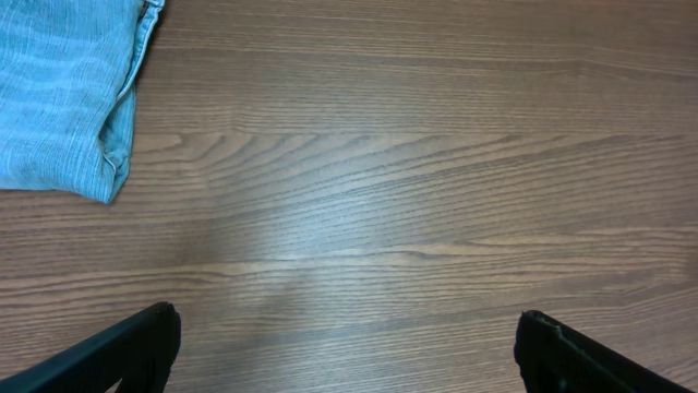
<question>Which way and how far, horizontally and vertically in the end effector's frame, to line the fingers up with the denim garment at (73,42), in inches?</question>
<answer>9.1 left, 2.3 up</answer>
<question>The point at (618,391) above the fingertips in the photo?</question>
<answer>no</answer>
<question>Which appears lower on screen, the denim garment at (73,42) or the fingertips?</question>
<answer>the fingertips</answer>
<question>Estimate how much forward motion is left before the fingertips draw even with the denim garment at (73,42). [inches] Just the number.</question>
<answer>9.8</answer>
